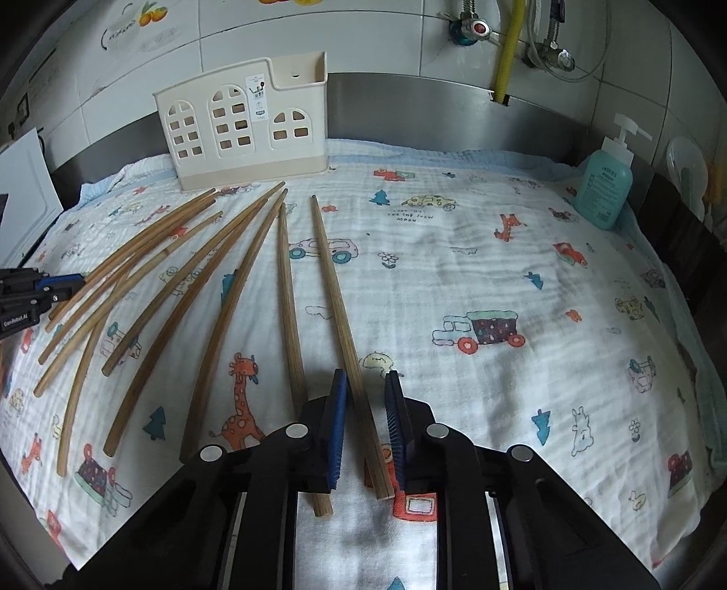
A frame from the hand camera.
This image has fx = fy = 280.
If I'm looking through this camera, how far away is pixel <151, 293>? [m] 0.16 m
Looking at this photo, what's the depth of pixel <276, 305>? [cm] 16 cm
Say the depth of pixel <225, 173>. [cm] 26 cm
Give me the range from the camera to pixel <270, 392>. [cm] 13 cm
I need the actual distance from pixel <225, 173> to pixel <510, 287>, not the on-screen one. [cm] 30 cm
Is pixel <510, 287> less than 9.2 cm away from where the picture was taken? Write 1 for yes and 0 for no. 0
